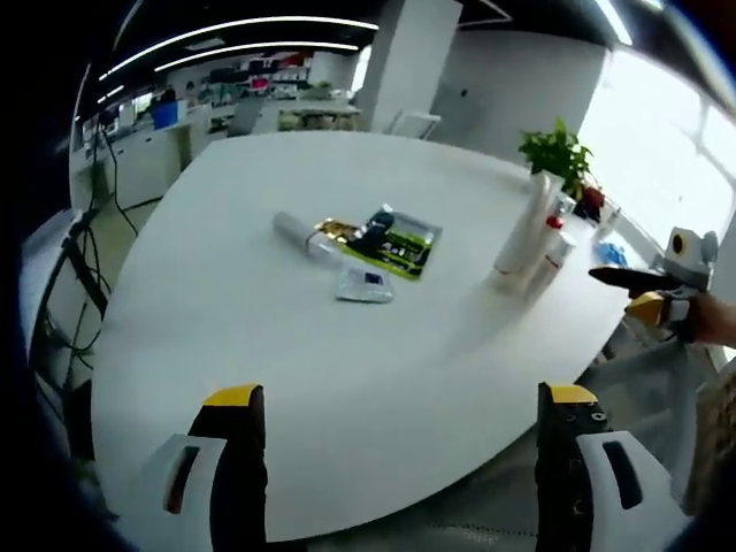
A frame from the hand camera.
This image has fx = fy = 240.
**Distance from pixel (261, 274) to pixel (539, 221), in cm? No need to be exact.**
36 cm.

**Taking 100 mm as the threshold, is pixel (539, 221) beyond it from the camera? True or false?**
True.

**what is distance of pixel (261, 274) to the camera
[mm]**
271 mm.

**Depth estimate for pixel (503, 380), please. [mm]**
237 mm.

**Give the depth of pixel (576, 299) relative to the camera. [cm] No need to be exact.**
39 cm.

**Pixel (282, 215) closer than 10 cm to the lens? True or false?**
False.

